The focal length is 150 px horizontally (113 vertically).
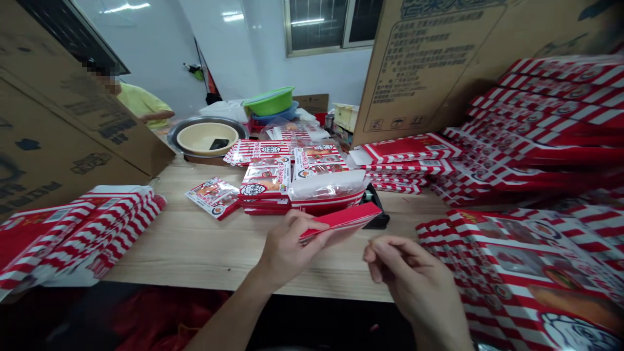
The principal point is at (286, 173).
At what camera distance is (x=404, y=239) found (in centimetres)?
17.5

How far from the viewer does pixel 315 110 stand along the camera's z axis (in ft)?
6.428

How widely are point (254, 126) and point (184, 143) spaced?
0.420 metres

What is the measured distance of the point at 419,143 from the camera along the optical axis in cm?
42.7

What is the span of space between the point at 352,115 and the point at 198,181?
661 mm

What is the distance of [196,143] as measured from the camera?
28.31 inches

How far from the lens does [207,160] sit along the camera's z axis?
0.737 meters

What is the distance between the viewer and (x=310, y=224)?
0.611ft

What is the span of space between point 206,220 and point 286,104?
0.805 metres

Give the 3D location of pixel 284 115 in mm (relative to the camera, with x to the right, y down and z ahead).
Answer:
(-10, -426, 843)

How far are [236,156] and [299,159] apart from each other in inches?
11.65

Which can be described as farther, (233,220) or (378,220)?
(233,220)

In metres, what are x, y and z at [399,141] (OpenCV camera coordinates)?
(0.340, -0.130, 0.461)

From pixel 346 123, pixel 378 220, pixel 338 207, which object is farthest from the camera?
pixel 346 123

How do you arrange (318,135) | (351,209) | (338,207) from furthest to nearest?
(318,135)
(338,207)
(351,209)

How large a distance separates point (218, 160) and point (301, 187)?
0.606 meters

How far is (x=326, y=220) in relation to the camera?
0.212 meters

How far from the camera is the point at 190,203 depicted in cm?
51.6

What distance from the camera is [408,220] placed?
0.392 metres

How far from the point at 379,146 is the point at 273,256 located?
47.4cm

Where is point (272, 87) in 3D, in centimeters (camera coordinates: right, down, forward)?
(-13.5, -118.5, 156.9)

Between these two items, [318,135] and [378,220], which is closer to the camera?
[378,220]

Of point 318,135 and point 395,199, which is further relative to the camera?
point 318,135
